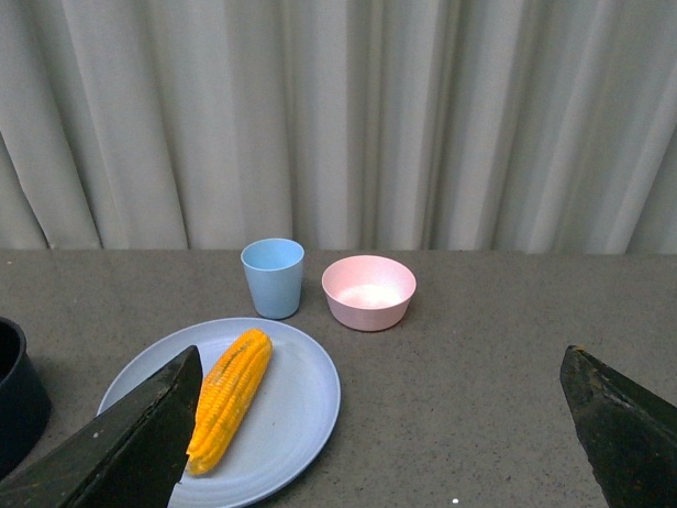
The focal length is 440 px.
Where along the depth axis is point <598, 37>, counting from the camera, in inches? I'd say 22.1 inches.
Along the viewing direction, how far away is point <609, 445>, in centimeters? It's 8.4 centimeters away.
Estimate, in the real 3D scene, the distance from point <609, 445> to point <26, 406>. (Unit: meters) Roughly 0.462 meters.
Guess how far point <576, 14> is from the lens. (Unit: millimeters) 569 millimeters, roughly.
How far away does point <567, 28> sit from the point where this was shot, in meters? Its depth is about 0.582 meters.
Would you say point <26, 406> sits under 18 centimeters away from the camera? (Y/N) N
